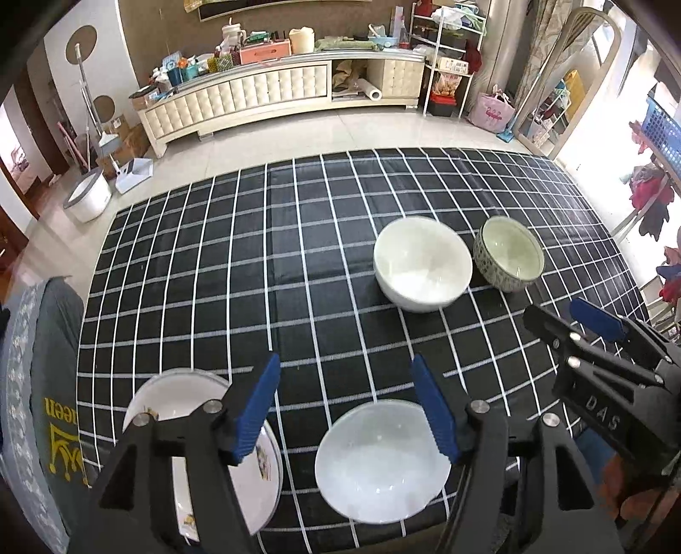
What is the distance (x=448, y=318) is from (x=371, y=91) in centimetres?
155.2

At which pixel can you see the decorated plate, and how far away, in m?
(179,399), 0.208 m

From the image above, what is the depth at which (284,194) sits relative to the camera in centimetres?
38.5

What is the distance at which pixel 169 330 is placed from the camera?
0.276 metres

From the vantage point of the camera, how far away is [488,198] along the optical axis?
0.401m

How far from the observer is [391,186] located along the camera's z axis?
0.400 meters

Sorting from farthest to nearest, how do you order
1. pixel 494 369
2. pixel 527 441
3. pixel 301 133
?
pixel 301 133, pixel 494 369, pixel 527 441

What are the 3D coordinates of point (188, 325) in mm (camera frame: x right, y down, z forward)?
(-194, 50, 281)

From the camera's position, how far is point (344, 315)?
0.964ft

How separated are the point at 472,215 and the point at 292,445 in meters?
0.409

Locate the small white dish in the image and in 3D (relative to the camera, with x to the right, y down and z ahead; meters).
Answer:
(382,463), at (0.038, 0.174, 0.213)

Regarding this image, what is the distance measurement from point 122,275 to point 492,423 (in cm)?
48.1

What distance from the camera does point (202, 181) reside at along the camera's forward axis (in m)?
0.408

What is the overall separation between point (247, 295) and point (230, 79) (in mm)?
1378

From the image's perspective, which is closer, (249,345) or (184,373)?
(184,373)

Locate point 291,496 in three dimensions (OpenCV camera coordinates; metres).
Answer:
(-0.054, 0.213, 0.197)

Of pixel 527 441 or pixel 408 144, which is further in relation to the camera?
pixel 408 144

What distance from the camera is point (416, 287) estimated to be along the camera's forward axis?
31.0cm

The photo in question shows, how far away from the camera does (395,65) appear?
112.0 centimetres
